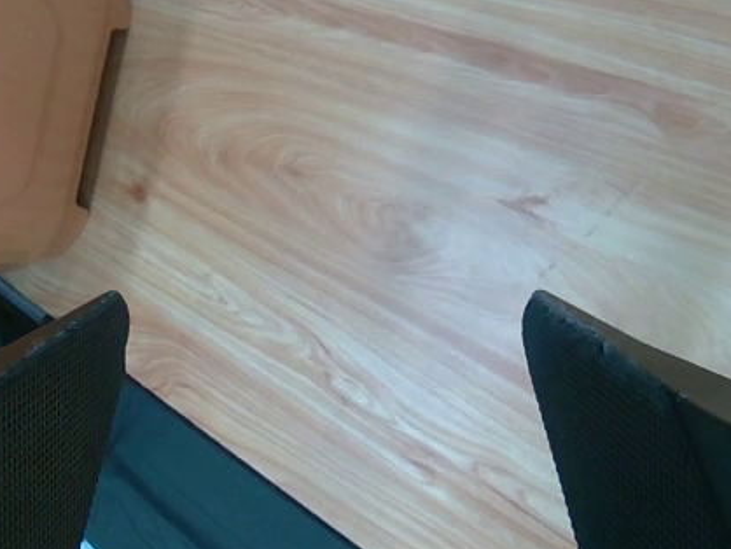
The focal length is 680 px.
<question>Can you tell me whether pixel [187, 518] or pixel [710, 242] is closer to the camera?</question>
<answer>That would be pixel [710, 242].</answer>
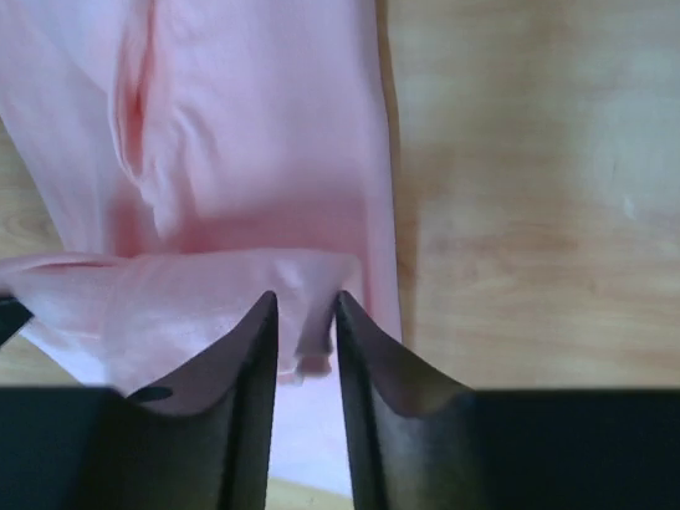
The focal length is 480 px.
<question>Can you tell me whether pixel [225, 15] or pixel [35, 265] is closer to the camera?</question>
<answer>That would be pixel [225, 15].</answer>
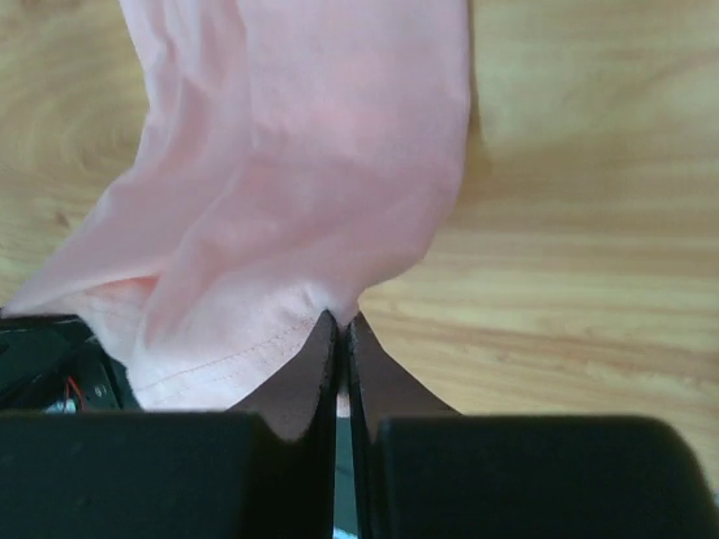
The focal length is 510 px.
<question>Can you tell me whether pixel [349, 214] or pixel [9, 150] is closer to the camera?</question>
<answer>That would be pixel [349, 214].</answer>
